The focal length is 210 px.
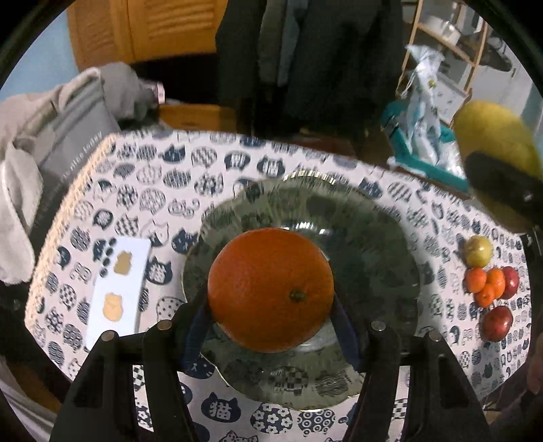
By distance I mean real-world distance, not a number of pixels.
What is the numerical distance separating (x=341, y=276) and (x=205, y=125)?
0.69m

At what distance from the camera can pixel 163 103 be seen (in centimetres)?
61.0

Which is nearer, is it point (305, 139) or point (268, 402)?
point (268, 402)

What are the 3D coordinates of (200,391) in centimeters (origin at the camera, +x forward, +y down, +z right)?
(15.4, 16.3, -7.0)

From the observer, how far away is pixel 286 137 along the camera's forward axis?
703 mm

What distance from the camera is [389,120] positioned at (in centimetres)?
44.3

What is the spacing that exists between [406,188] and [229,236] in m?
0.28

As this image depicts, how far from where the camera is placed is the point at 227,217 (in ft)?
0.83

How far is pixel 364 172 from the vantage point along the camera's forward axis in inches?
11.47

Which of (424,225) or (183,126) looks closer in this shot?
(424,225)

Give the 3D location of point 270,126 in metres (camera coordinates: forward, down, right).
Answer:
(0.680, -0.366, 0.002)

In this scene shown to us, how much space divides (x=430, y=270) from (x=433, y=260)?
0.02m

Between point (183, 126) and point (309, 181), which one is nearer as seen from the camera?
point (309, 181)

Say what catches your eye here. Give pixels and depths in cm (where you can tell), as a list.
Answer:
- plate (373,238): 23.0 cm
- pear (495,136)

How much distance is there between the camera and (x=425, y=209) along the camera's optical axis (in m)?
0.26

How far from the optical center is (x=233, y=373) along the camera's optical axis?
155mm

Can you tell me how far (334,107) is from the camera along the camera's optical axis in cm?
50.4

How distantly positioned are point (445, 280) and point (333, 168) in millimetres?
246
